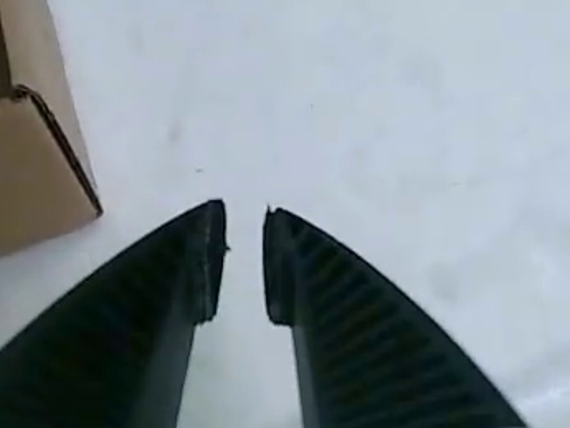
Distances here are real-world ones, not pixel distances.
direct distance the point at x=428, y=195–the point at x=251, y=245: 5.2 cm
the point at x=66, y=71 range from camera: 24.5 cm
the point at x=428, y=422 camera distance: 9.0 cm
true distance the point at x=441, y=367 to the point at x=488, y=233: 11.1 cm
